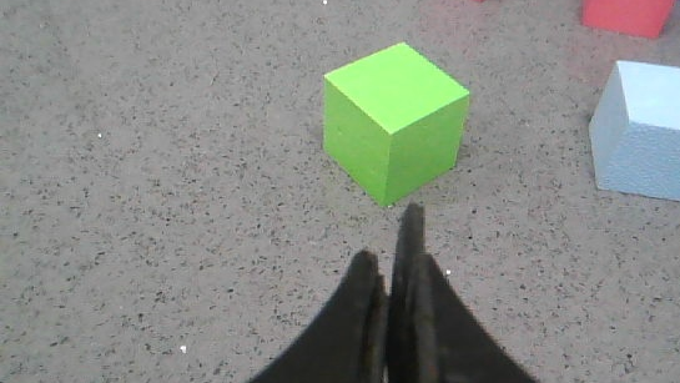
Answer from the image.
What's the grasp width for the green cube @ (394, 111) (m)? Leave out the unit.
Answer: 0.088
